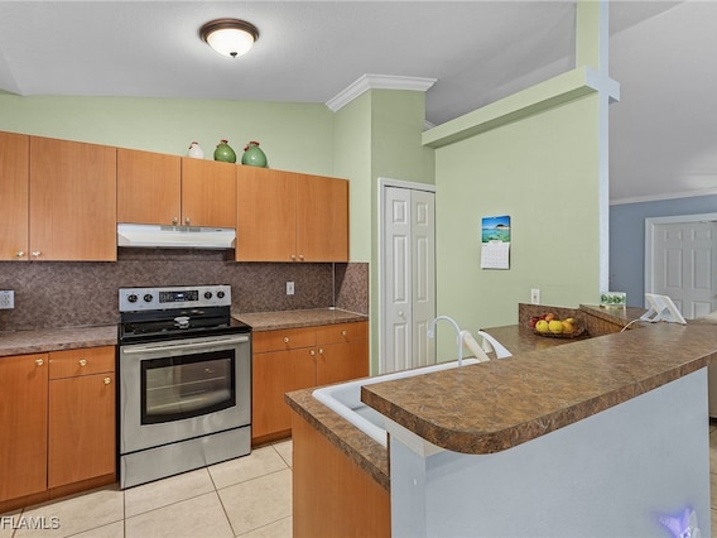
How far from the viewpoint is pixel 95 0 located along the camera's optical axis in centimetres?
210

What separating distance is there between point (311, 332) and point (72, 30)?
2.35 m

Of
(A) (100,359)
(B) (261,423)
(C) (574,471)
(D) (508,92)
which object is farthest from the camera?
(D) (508,92)

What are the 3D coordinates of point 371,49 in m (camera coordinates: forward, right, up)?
(2.87, 0.10, 1.53)

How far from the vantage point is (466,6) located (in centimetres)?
240

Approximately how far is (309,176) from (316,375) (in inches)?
65.2

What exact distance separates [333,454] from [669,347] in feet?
3.34

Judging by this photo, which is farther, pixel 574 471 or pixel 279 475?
pixel 279 475

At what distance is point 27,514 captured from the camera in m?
2.33

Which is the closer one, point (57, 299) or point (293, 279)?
point (57, 299)

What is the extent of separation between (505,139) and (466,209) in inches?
25.1

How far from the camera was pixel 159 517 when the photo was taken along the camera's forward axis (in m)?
2.27

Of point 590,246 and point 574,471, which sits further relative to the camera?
point 590,246

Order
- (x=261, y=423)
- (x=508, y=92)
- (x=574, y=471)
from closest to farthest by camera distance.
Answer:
(x=574, y=471) < (x=261, y=423) < (x=508, y=92)

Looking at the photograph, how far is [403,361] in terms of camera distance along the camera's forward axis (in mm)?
3638

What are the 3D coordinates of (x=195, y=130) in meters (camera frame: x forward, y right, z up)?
(3.39, -1.32, 1.12)

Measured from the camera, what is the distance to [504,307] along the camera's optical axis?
10.3 feet

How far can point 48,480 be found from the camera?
239 cm

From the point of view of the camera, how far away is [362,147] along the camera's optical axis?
11.6 feet

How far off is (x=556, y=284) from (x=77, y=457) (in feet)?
10.3

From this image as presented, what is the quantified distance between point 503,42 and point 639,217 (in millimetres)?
5403

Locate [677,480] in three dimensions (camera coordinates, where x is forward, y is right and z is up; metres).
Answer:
(1.38, 1.11, -0.73)

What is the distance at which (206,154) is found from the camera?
3.43 metres
